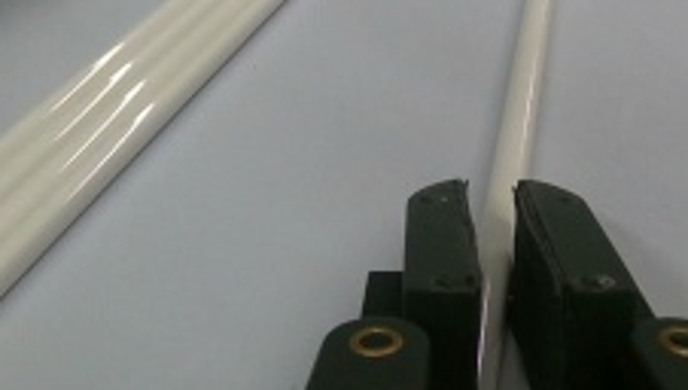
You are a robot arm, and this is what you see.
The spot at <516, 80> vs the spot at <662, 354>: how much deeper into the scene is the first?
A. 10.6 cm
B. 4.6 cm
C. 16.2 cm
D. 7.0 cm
D.
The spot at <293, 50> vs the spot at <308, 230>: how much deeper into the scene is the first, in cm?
2.4 cm
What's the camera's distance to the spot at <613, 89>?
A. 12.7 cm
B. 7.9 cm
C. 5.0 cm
A.
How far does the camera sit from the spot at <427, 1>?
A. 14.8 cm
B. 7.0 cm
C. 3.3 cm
A.
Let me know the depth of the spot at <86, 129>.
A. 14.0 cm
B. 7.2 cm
A.
